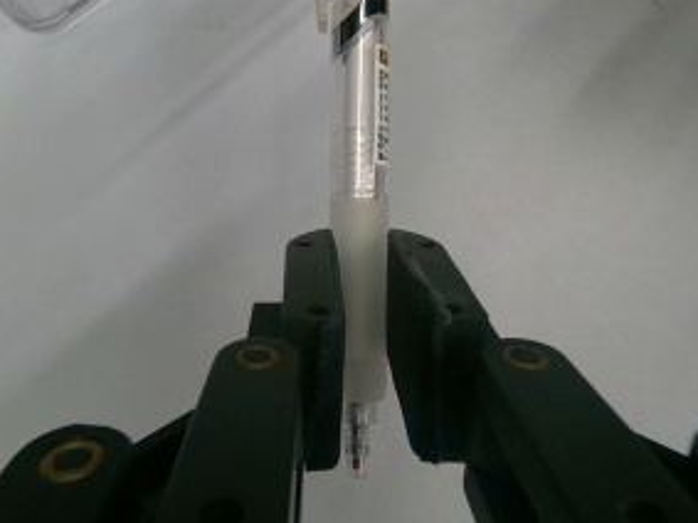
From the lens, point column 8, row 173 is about 0.14 m away.
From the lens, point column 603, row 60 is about 0.21 m away.
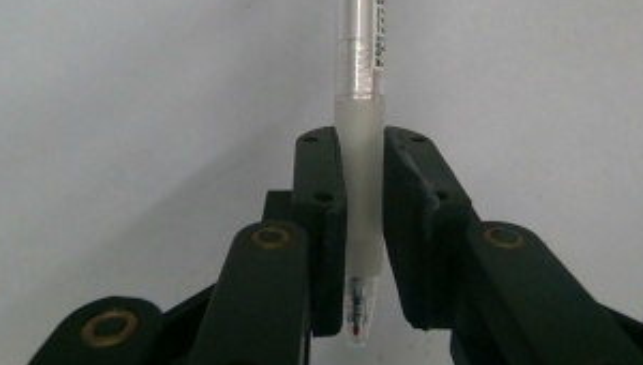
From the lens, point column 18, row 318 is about 0.13 m away.
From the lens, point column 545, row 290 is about 0.06 m away.
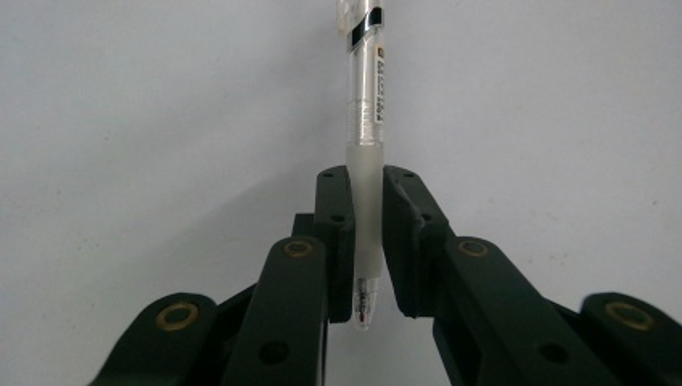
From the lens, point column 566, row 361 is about 0.05 m away.
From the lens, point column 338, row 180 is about 0.10 m away.
